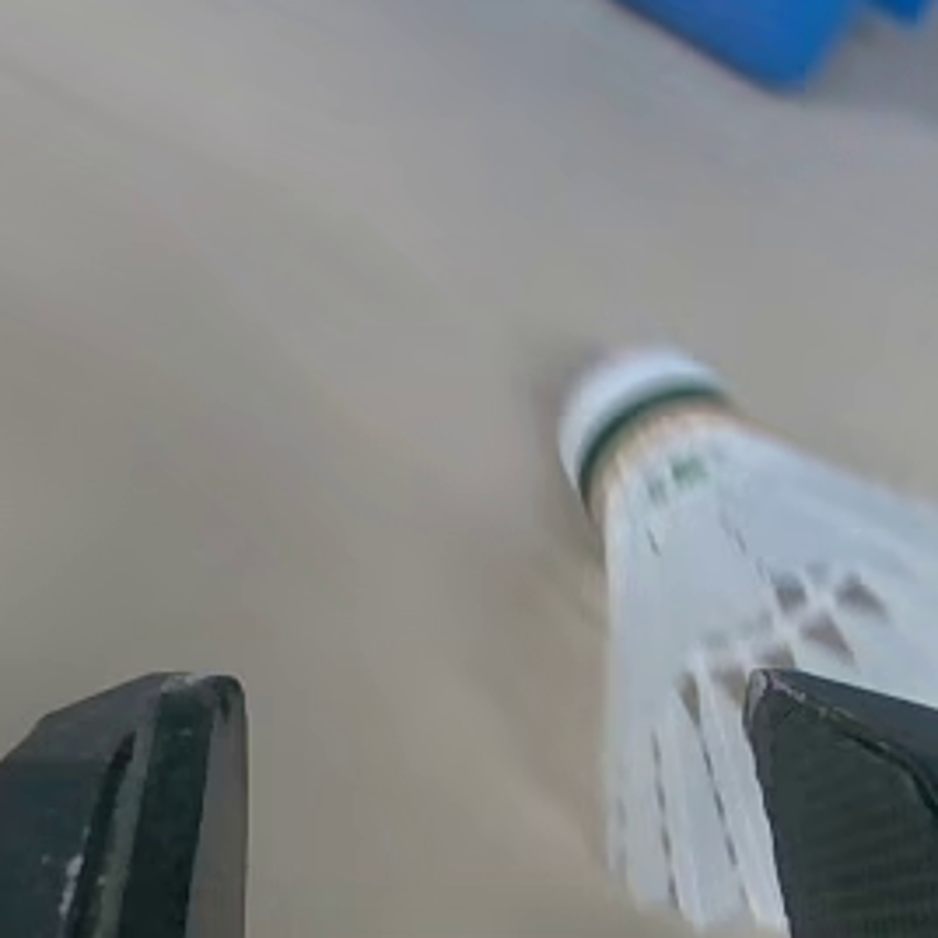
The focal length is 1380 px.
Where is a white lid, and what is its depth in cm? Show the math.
Pixel: (642, 376)
Edge pixels: (560, 446), (692, 361)
Size in pixels = √((692 − 560)² + (446 − 361)²) = 157 px
True size ≈ 2.2 cm
Depth = focal length × true size ÷ size in pixels = 1380 × 2.2 ÷ 157 = 19.3 cm
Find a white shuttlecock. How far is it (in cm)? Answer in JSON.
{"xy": [757, 558], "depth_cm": 17.7}
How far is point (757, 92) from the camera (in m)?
0.287
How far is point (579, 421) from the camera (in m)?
0.194
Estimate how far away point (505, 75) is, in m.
0.271
